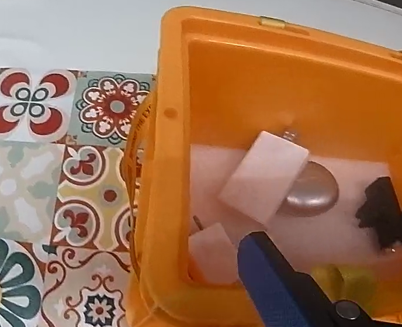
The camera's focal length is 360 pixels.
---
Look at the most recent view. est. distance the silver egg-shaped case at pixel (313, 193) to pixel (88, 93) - 9.6 inches
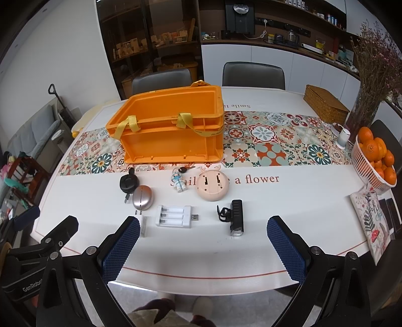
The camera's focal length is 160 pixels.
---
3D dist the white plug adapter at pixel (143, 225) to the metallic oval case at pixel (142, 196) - 2.5 inches
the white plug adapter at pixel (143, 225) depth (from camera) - 12.3 inches
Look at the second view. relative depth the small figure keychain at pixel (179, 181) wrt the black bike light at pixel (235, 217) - 2.9 inches
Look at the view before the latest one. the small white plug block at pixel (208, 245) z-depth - 10.3 inches
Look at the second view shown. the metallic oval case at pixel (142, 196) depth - 13.0 inches
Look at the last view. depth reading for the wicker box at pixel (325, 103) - 18.7 inches
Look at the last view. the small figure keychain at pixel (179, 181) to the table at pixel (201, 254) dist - 6.7 inches
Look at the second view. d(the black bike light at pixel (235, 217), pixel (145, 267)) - 8.3 inches
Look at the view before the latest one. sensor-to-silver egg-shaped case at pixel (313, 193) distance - 12.1 inches
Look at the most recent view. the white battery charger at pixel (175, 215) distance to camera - 12.7 inches
